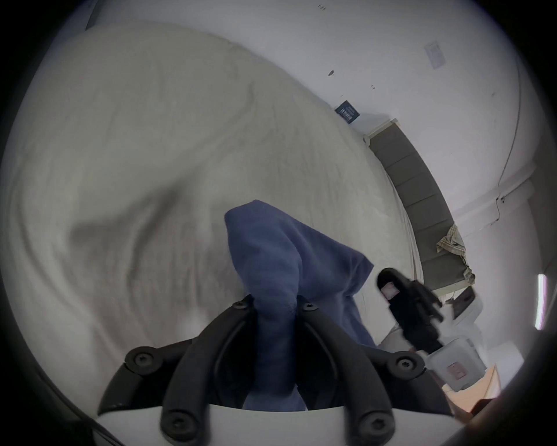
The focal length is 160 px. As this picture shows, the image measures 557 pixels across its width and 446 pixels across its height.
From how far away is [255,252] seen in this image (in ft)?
0.35

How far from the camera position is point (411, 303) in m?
0.13

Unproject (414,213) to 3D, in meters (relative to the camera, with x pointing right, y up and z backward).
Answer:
(0.755, 0.060, -0.717)

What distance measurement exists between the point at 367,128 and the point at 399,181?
54.3 cm

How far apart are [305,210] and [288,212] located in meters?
0.04

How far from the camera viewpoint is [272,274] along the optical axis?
10.1cm

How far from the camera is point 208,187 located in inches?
6.16

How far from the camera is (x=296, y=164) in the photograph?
10.85 inches

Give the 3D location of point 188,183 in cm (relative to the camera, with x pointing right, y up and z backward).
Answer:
(-8.8, 4.0, -14.3)

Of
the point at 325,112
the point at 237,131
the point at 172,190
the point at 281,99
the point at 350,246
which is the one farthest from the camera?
the point at 325,112

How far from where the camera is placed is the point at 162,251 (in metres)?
0.11

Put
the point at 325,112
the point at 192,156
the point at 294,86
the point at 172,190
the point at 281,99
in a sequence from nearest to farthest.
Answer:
the point at 172,190
the point at 192,156
the point at 281,99
the point at 294,86
the point at 325,112

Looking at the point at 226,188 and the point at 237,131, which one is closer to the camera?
the point at 226,188

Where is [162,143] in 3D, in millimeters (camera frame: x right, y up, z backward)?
(-124, 85, -133)

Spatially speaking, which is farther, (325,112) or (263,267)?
(325,112)

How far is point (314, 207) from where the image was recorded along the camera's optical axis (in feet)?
0.87

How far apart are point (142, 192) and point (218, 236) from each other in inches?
3.24

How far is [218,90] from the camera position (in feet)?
0.71

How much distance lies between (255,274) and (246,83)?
40.5 centimetres

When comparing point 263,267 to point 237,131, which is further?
point 237,131

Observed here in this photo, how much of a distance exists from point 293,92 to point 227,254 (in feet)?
1.99

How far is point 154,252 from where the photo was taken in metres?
0.11

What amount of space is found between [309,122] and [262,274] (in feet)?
1.49
